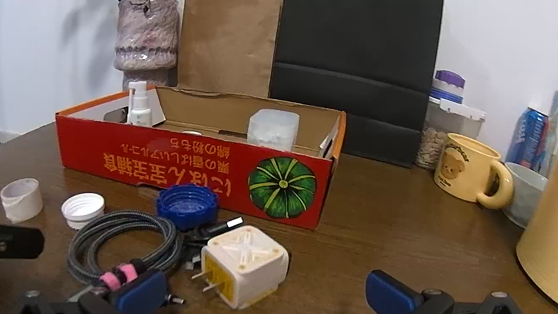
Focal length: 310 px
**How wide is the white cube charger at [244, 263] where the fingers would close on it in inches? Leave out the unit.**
2.2

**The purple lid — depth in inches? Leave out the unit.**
16.1

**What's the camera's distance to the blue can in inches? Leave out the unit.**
17.5

